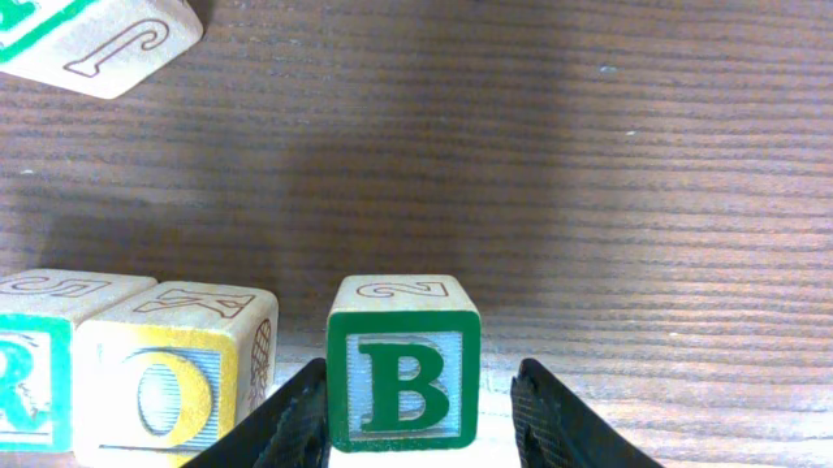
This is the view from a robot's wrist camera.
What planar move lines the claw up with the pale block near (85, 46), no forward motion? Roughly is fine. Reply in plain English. It needs 6cm left and 7cm up.
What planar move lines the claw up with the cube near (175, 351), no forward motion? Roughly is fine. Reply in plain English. It needs 5cm left and 2cm up.
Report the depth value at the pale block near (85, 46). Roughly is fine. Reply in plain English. I'd say 8cm.
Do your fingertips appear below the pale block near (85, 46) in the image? Yes.
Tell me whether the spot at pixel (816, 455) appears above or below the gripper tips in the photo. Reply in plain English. In the photo, the spot at pixel (816, 455) is below the gripper tips.
